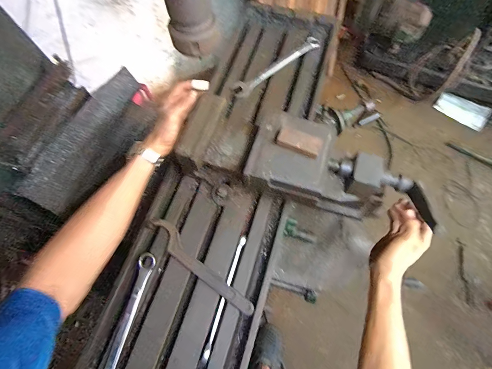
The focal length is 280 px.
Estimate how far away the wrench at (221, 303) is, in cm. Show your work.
Edge pixels: (245, 235), (200, 368)
Real size parallel to the image plane ≈ 25.0 cm
Apparent size = √((245 - 200)² + (368 - 235)²) = 140 px
Depth = focal length · real size / apparent size = 280 · 25.0 / 140 = 50.0 cm
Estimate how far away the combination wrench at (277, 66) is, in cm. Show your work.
Edge pixels: (234, 94), (315, 38)
Real size parallel to the image plane ≈ 24.7 cm
Apparent size = √((315 - 234)² + (94 - 38)²) = 98 px
Depth = focal length · real size / apparent size = 280 · 24.7 / 98 = 70.6 cm
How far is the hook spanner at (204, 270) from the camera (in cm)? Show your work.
Edge pixels: (151, 220), (249, 316)
Real size parallel to the image plane ≈ 25.2 cm
Apparent size = √((249 - 151)² + (316 - 220)²) = 137 px
Depth = focal length · real size / apparent size = 280 · 25.2 / 137 = 51.5 cm
